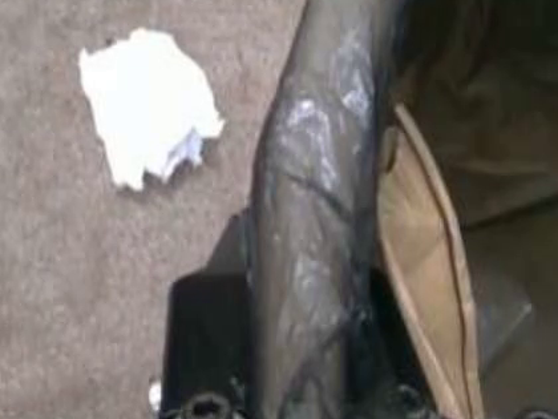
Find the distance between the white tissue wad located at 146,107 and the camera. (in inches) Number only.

19.2

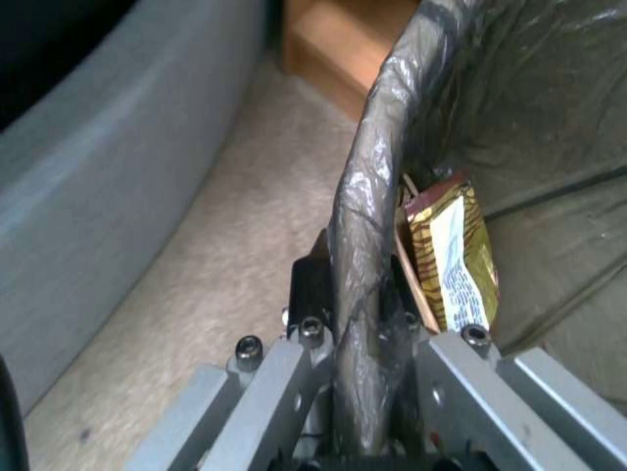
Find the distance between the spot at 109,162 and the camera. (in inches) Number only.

10.2

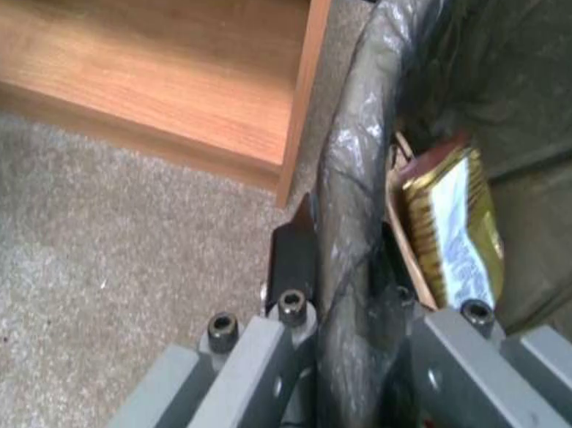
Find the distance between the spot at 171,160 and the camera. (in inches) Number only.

16.1

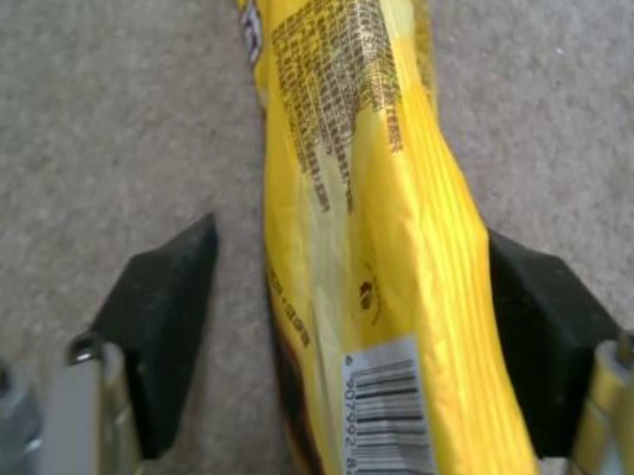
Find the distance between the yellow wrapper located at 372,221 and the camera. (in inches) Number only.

3.9

